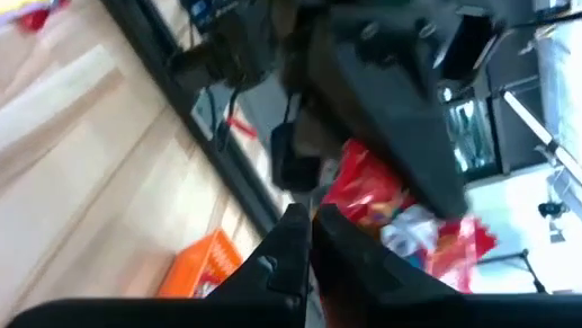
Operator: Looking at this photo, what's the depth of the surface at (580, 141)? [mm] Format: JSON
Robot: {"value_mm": 3648}
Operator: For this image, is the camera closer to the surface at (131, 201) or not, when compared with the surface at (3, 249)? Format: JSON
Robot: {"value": false}
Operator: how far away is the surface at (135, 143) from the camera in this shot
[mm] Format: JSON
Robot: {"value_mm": 380}
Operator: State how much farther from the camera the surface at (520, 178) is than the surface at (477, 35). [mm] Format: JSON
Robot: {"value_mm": 3861}
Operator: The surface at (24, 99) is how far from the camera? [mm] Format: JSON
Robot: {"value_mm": 276}
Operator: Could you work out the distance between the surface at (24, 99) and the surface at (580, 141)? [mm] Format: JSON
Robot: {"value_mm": 4564}
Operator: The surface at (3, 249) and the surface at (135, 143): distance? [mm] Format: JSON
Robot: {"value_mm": 167}
